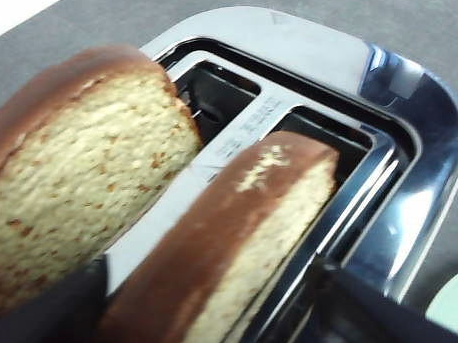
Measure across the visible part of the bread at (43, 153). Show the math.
True span ≈ 6.2 cm
Edges: (2, 107), (114, 233)
Span in pixels = √((114 − 2)² + (233 − 107)²) = 169 px
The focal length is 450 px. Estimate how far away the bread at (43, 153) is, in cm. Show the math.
Depth = focal length × true span ÷ span in pixels = 450 × 6.2 ÷ 169 = 16.5 cm
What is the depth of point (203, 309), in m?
0.11
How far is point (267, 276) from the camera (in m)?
0.14
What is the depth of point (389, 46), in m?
0.49
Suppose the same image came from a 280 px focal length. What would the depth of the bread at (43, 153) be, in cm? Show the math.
Depth = focal length × true span ÷ span in pixels = 280 × 6.2 ÷ 169 = 10.3 cm
